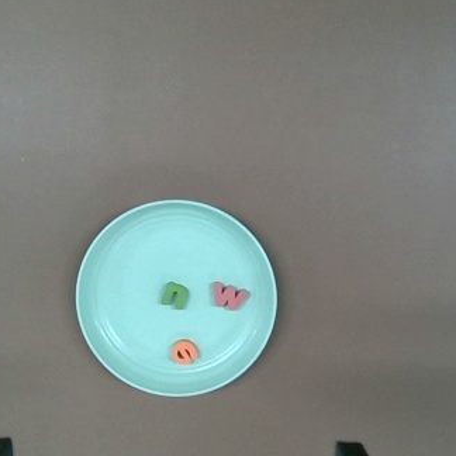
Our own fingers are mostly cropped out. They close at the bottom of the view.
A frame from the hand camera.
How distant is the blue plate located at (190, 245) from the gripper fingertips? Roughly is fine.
~15 inches
